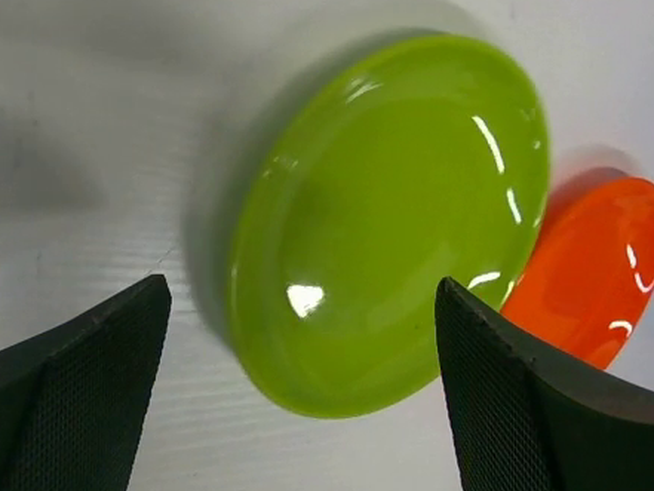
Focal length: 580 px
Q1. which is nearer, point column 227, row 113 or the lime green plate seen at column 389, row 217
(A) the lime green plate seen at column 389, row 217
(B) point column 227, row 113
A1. (B)

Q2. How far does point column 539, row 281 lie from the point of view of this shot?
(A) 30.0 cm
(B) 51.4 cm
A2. (A)

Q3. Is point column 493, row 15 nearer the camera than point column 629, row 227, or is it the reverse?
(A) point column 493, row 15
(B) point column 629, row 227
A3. (A)

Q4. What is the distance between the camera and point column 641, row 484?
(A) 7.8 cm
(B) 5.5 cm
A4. (B)

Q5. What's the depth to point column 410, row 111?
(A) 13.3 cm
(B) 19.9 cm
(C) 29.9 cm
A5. (B)

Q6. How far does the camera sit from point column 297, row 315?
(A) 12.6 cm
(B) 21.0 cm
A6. (B)

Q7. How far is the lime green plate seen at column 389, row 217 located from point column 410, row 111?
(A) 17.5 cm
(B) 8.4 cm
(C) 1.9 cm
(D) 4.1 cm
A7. (D)

